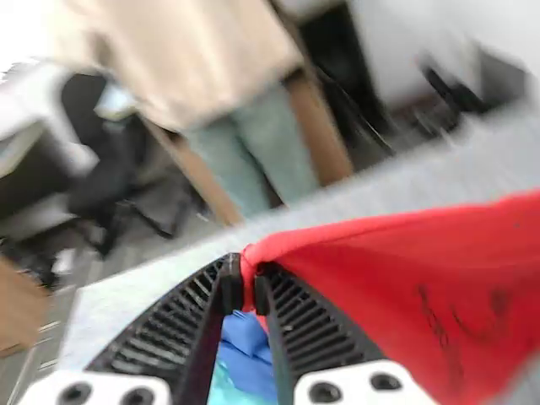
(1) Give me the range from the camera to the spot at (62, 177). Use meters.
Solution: I'd say 2.312 m.
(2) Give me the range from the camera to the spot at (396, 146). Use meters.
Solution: I'd say 1.918 m.
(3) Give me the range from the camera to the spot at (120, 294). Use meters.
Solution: I'd say 0.691 m.
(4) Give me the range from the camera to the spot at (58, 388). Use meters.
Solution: I'd say 0.070 m.
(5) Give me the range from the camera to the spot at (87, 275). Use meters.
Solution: I'd say 2.272 m.
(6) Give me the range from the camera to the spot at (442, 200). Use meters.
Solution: I'd say 0.549 m.
